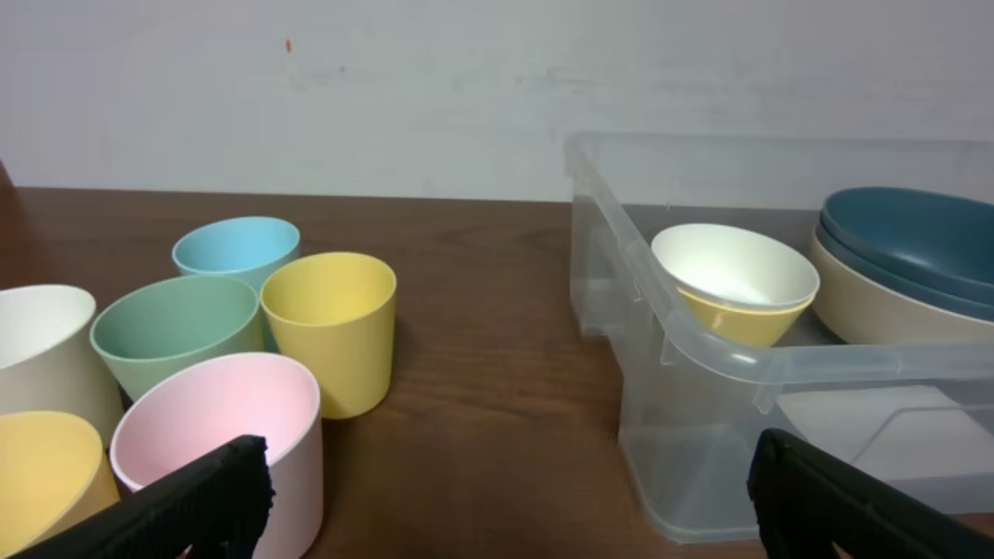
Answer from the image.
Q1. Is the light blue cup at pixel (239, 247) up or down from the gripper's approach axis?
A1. down

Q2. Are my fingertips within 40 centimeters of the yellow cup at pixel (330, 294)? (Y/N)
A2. Y

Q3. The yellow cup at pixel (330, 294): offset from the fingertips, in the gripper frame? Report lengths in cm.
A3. left 11 centimeters / down 8 centimeters / forward 22 centimeters

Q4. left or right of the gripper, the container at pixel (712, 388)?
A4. right

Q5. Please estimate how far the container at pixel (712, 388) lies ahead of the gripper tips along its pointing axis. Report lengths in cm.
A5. 8 centimeters

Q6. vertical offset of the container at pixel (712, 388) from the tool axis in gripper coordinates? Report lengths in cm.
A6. down 5 centimeters

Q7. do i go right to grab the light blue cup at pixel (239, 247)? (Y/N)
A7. N

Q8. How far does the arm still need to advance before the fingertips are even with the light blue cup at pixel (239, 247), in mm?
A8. 261 millimeters

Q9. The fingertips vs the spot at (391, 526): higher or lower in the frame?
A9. higher

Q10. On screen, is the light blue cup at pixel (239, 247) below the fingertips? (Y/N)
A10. N

